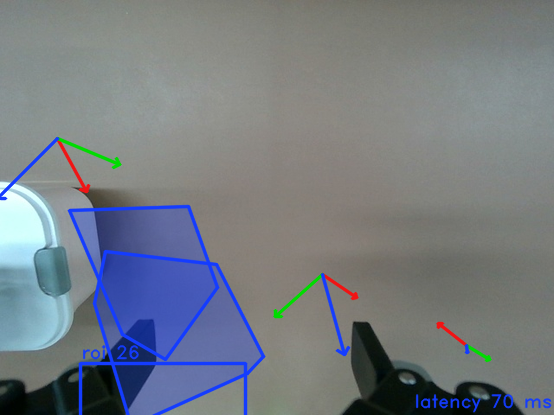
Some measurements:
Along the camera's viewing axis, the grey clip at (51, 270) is 43.8 centimeters out.
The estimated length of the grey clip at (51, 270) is 6.8 centimeters.
